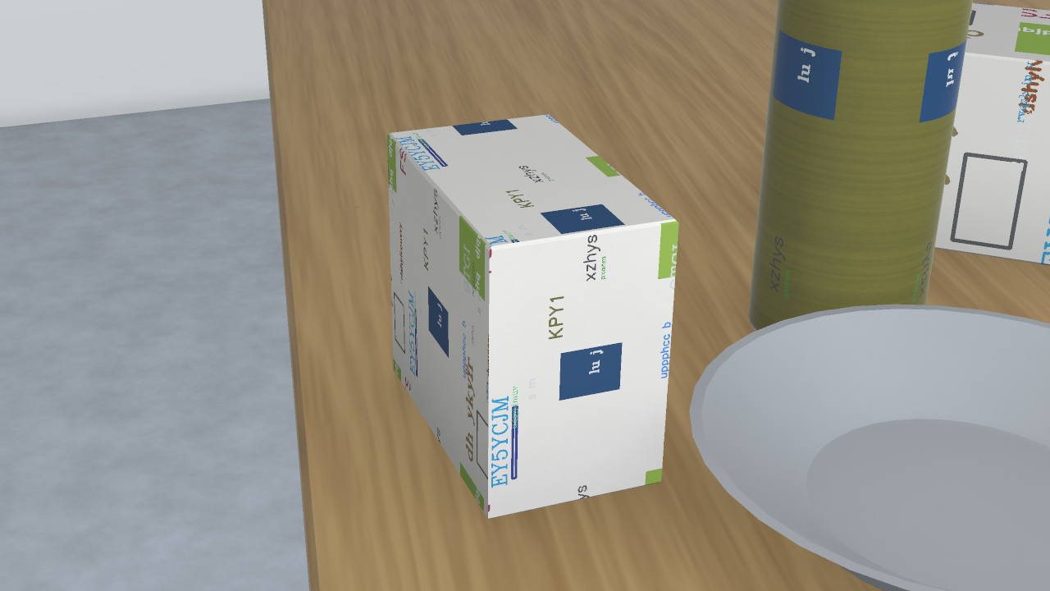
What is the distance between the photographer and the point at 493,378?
348 millimetres

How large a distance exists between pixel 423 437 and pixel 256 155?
237.3 centimetres

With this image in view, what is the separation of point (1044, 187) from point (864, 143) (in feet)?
0.408

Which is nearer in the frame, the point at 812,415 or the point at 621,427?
the point at 621,427

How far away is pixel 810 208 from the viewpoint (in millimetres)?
417

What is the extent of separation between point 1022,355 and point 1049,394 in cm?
1.4

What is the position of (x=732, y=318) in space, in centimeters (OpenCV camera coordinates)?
(6.6, 0.7, 46.7)

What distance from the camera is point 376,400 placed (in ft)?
1.370

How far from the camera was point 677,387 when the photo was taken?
1.401 ft

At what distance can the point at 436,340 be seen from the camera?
1.260 ft

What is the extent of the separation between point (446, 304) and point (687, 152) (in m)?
0.253

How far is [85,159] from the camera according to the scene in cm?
267.5

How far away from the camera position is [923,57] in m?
0.393

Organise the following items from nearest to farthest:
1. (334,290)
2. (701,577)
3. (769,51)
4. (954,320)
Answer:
1. (701,577)
2. (954,320)
3. (334,290)
4. (769,51)

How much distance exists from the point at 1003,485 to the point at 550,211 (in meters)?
0.138

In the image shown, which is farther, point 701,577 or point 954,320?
point 954,320

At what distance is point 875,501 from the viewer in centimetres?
36.9

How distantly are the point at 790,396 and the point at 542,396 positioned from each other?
8.0cm

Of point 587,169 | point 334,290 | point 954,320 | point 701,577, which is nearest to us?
point 701,577

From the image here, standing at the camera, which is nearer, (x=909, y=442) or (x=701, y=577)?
(x=701, y=577)

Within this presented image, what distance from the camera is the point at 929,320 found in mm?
420

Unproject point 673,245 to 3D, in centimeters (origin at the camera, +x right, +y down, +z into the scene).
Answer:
(3.6, -1.2, 35.1)

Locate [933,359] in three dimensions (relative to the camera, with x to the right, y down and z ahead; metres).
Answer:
(0.116, 0.018, 0.415)
